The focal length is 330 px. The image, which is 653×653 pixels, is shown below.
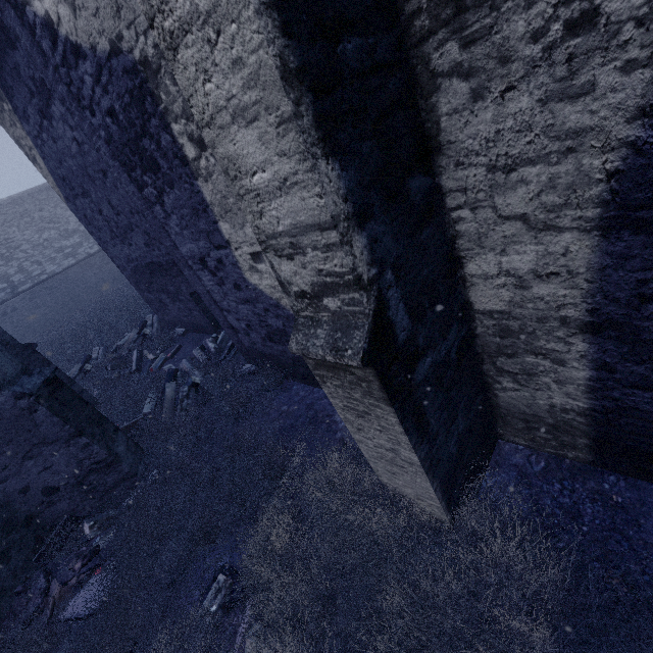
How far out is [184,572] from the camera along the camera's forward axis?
11.8ft

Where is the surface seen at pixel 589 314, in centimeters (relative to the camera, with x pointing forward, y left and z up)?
(209, -168, 8)

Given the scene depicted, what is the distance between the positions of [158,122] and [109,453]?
14.2 feet

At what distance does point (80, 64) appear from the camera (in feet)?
11.7

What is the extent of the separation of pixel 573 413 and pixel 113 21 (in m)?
5.18

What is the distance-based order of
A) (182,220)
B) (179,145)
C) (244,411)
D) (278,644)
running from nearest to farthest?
(278,644) → (179,145) → (182,220) → (244,411)

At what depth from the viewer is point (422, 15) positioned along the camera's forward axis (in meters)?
1.64

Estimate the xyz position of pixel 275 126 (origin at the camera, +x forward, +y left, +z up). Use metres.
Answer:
(1.34, 0.21, 0.82)

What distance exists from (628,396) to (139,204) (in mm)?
6062

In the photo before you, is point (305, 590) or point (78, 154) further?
point (78, 154)

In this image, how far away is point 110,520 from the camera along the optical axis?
4309 mm

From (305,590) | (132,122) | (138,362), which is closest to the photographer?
(305,590)

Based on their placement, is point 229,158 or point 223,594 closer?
point 229,158

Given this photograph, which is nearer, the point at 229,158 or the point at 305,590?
the point at 229,158

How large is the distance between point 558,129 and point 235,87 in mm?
1546

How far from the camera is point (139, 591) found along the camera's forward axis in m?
3.26

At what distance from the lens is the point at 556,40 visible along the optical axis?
143cm

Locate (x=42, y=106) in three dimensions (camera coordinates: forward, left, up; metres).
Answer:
(6.17, 5.37, 4.16)

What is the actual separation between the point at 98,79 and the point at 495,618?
599 cm

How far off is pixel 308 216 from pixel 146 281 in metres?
9.22

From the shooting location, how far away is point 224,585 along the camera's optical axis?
3.22 m

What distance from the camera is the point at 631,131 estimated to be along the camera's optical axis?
147 cm

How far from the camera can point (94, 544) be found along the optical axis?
14.7 feet
